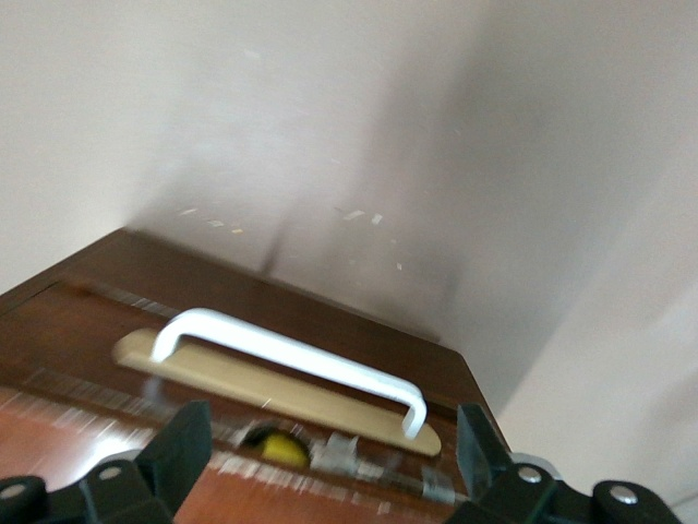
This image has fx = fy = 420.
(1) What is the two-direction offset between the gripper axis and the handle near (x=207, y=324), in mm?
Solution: 69 millimetres left, 24 millimetres up
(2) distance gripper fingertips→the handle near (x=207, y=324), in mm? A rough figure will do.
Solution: 101 millimetres
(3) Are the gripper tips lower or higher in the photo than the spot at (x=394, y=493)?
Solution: higher
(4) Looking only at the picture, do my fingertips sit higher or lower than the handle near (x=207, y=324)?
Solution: lower
